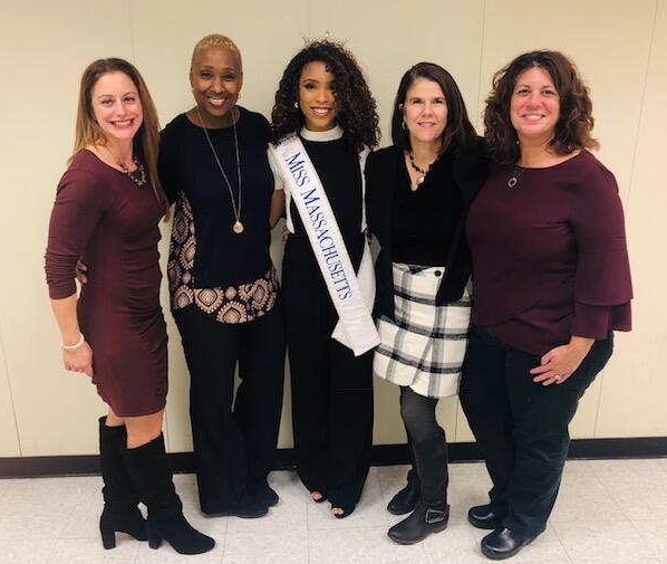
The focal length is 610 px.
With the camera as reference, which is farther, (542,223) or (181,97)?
(181,97)

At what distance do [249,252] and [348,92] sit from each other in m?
0.56

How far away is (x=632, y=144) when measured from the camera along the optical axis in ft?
7.09

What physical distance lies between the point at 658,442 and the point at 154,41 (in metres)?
2.42

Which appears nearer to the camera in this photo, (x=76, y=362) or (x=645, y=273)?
(x=76, y=362)

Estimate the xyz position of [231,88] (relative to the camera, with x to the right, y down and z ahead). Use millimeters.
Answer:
(-293, -553, 1753)

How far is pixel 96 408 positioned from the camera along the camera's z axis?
2337 mm

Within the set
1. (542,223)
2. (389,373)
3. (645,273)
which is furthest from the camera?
(645,273)

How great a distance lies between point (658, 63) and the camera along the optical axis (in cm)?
209

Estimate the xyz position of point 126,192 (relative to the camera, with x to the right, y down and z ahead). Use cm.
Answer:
(-53, -23, 157)

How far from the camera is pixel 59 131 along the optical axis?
2026 mm

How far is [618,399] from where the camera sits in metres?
2.44

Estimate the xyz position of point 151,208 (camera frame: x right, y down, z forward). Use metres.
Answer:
(-0.49, -0.20, 1.64)

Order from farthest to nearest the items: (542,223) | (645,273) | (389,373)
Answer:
(645,273) → (389,373) → (542,223)

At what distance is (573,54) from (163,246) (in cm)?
155

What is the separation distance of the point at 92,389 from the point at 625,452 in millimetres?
2125

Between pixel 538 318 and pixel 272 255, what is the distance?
0.96m

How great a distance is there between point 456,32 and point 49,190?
4.82ft

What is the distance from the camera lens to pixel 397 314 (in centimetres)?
187

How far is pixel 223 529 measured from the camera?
207 centimetres

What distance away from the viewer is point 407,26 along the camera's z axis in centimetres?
202

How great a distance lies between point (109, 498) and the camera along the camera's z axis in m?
1.94
